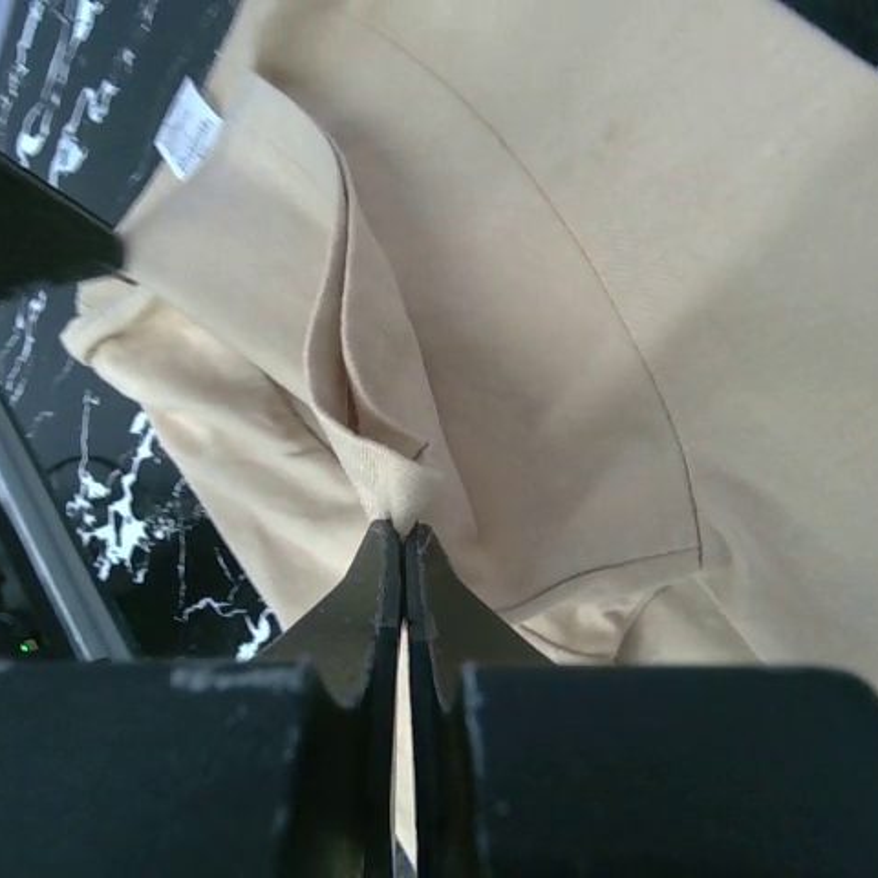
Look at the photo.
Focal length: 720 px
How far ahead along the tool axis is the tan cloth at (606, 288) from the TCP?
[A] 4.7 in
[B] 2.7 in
B
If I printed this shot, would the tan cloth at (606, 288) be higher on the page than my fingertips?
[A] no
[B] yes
B
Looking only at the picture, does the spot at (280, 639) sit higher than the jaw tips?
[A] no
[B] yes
A
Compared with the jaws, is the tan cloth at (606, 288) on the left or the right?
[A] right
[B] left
A
